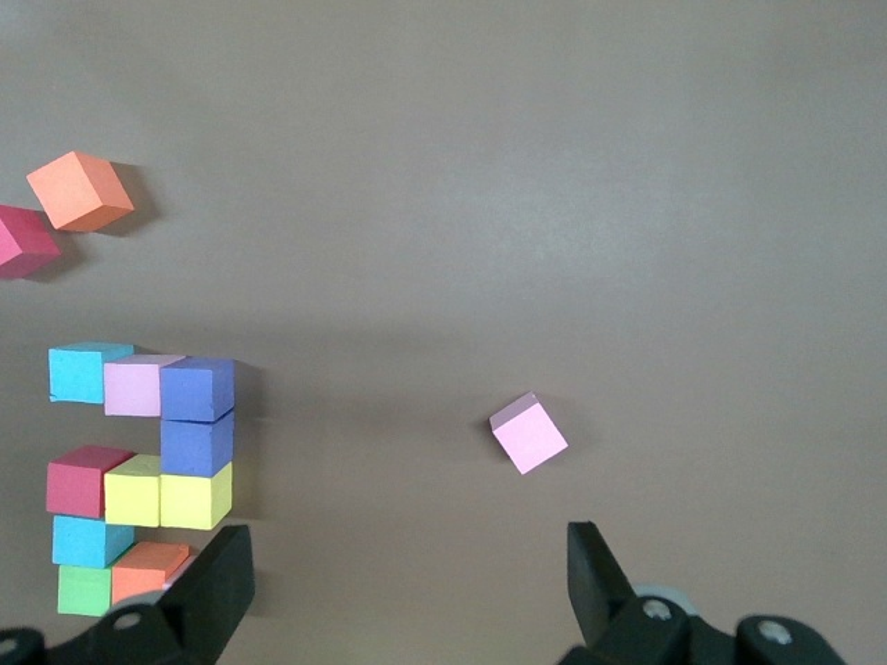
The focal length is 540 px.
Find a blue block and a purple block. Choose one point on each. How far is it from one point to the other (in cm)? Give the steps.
Blue block: pixel (88, 543), depth ≈ 60.8 cm
Purple block: pixel (196, 449), depth ≈ 59.2 cm
Offset in the image plane ≈ 17.4 cm
Depth offset = 60.8 − 59.2 = 1.6 cm
Distance = √(offset in the image plane² + depth offset²) = √(17.4² + 1.6²) = 17.5 cm
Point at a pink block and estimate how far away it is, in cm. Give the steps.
Location: (524, 430)
Edge pixels: (509, 406), (545, 460)
Size in pixels = √((545 − 509)² + (460 − 406)²) = 65 px
Physical size ≈ 7.1 cm
Depth = focal length × physical size ÷ size in pixels = 540 × 7.1 ÷ 65 = 59.0 cm
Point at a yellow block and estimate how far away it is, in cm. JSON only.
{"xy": [196, 502], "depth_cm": 59.9}
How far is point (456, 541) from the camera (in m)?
0.661
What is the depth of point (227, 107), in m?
0.605
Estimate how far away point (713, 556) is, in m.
0.655
